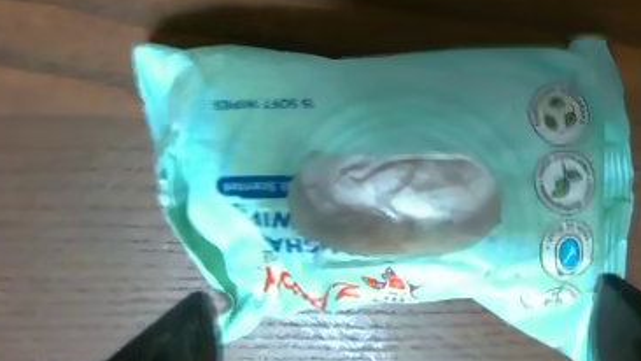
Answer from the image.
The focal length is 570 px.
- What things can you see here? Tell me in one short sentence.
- A pale teal pack of wipes lies on a wood-look surface, with dark gripper tips at the lower edges.
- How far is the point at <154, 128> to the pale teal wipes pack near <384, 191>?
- about 5.9 centimeters
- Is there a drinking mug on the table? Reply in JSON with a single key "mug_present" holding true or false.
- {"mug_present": false}
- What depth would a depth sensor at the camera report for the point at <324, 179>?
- about 12.3 centimeters
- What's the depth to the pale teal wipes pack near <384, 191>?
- about 12.2 centimeters
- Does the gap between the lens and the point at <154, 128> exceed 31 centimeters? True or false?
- false
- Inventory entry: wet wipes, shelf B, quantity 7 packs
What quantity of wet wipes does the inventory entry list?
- 7 packs
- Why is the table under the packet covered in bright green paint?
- It isn't green; it's brownish wood-look.
